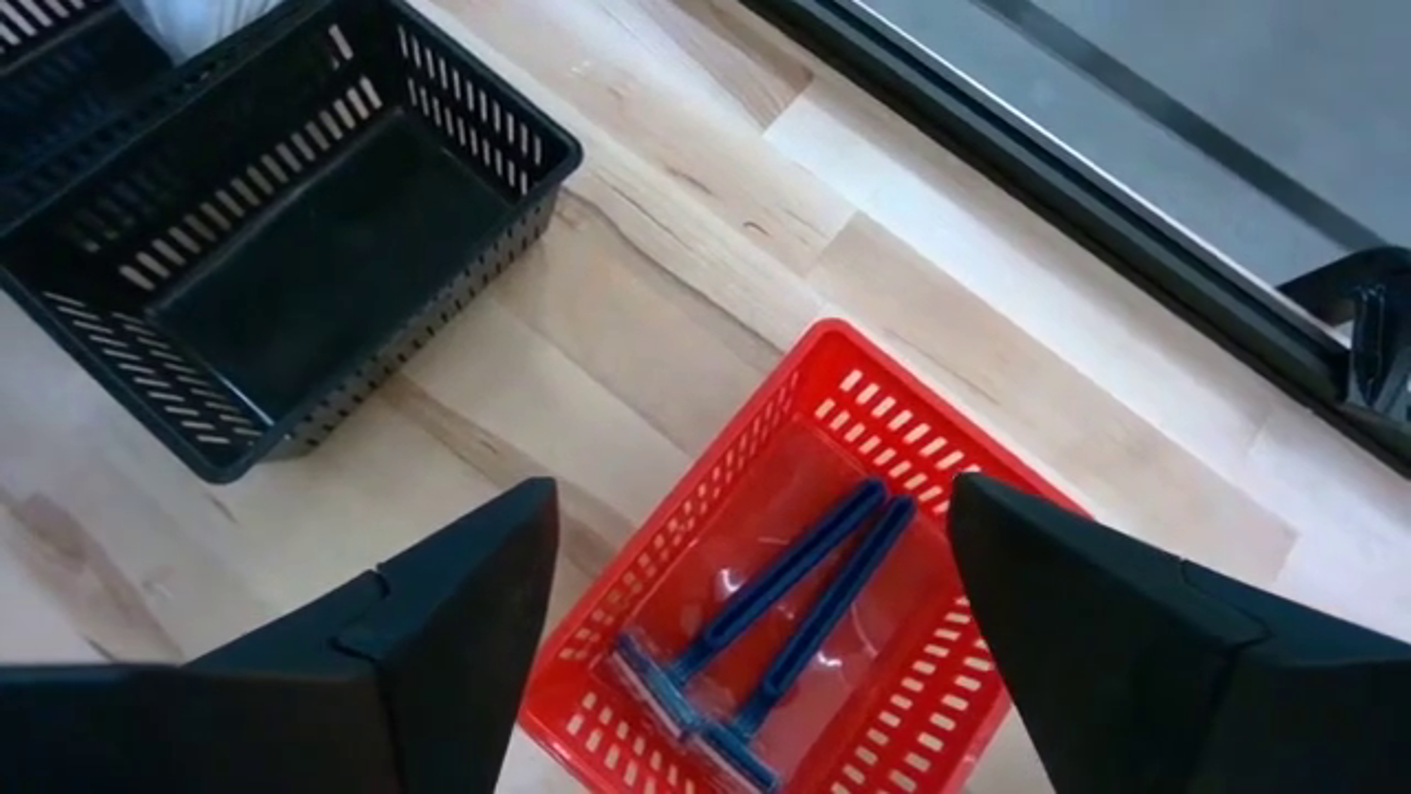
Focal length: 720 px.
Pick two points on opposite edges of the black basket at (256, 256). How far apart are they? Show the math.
True size ≈ 15.5 cm
Edge pixels: (110, 389), (469, 53)
Size in the image = √((469 - 110)² + (389 - 53)²) = 492 px
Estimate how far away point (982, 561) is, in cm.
10.7
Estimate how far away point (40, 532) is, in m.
0.243
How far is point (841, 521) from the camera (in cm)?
26.3
